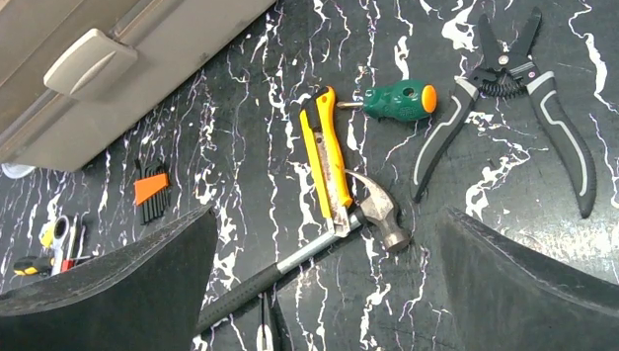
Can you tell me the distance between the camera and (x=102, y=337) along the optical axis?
7.8 cm

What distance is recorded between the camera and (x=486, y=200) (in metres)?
0.31

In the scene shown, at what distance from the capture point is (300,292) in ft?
1.23

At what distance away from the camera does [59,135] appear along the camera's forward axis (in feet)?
1.78

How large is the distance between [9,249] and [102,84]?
371 millimetres

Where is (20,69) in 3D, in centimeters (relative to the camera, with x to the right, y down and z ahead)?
(-30.3, -11.1, 45.7)

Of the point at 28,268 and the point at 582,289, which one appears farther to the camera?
the point at 28,268

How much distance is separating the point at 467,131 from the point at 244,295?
9.36 inches

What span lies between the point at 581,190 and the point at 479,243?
215 mm

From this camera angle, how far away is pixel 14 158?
0.55 metres

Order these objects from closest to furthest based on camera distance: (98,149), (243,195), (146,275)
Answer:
(146,275) < (243,195) < (98,149)

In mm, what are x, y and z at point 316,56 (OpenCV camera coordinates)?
(8, -123, 440)

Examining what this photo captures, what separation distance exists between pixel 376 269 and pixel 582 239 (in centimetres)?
14.7

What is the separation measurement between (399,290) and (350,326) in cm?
5.0

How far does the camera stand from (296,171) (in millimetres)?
414

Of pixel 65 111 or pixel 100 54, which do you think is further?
pixel 65 111

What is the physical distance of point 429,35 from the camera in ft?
1.22

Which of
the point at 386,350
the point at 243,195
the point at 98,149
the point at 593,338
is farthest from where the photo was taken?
the point at 98,149

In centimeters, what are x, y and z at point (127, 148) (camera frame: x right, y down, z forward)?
(-24.2, -3.6, 58.1)

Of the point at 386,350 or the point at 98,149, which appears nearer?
the point at 386,350

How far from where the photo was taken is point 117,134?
0.58 m

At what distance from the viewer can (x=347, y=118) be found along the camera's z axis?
0.40 meters

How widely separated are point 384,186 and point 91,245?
409 mm
